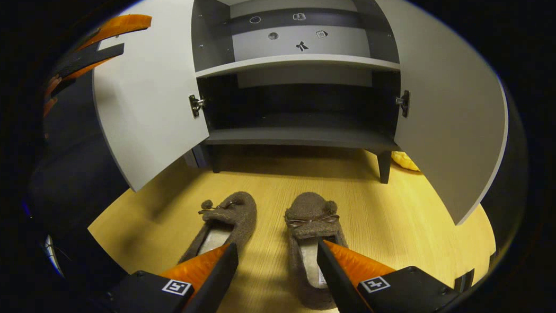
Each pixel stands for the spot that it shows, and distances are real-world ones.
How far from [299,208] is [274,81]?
514mm

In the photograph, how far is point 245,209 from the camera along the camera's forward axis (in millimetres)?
268

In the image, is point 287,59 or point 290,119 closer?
point 287,59

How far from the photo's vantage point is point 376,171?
41.8cm

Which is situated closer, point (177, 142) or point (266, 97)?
point (177, 142)

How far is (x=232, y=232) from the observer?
0.698 ft

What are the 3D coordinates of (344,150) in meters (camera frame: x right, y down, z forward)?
(0.230, -0.027, 0.551)

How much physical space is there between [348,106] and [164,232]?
691 mm

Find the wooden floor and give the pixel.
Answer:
[409, 216]

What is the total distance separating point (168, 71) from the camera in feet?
0.824

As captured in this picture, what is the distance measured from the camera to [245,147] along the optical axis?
63.3 cm

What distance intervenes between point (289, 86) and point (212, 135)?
0.336 m

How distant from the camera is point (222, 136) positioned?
0.410 metres

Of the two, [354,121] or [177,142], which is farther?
[354,121]

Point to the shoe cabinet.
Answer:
(298, 62)

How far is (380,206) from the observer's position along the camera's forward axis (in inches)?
11.74

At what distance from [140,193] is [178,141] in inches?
12.14

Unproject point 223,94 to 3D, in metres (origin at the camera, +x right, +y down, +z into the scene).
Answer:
(-0.171, -0.231, 0.492)

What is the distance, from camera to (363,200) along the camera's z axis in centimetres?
32.3
